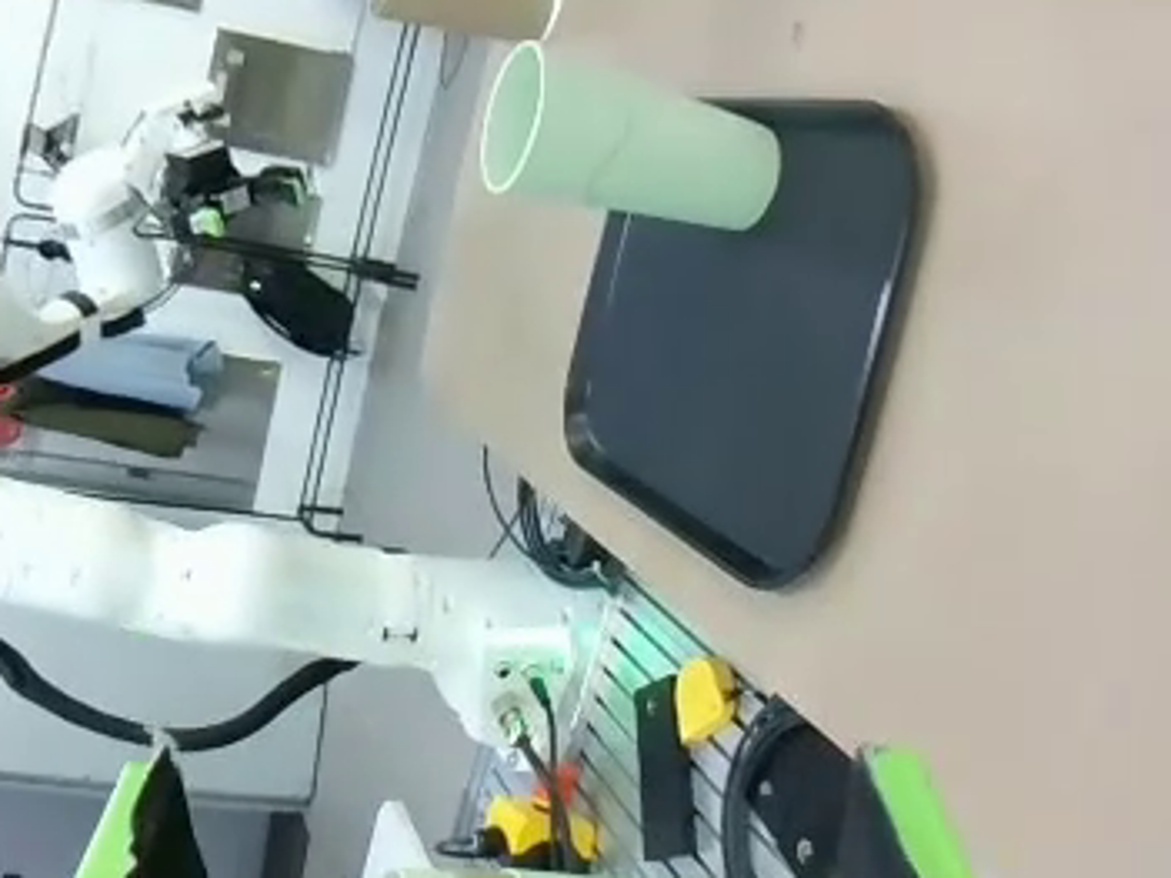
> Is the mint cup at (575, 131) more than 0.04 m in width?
yes
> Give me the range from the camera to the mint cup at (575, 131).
0.620 m
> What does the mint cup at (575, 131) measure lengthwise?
0.170 m
